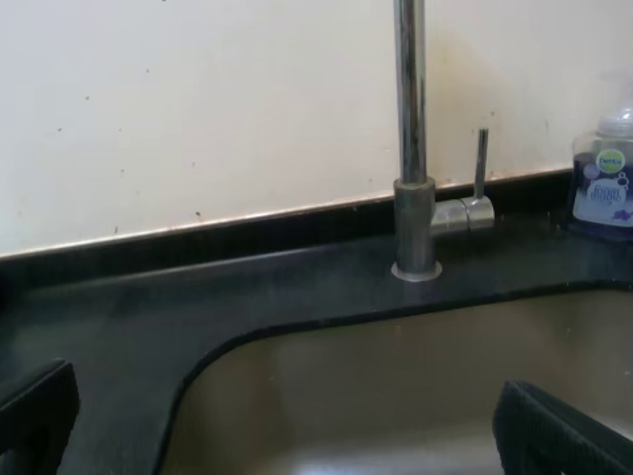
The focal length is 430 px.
If someone blew on the faucet from the side facing the middle of the photo, which way would it drift in the image, left or right? Answer: right
To move the soap bottle at pixel [623, 152] off the picture by the shortest route, should it be slid right or left? Answer: right
Which way should the wrist shift in the image, left or right, to go from hovering above the faucet to hovering above the soap bottle at pixel [623, 152]? Answer: right
